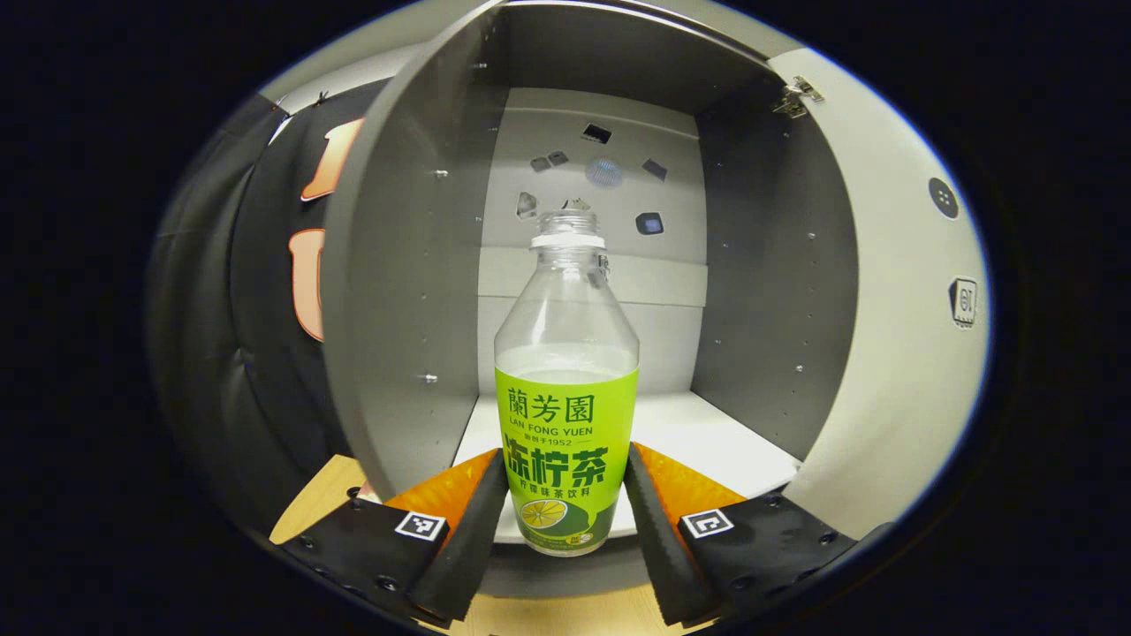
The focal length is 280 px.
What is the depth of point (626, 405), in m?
0.104
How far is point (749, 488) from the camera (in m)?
0.178
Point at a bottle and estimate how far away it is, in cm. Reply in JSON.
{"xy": [567, 345], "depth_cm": 9.8}
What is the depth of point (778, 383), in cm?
26.5
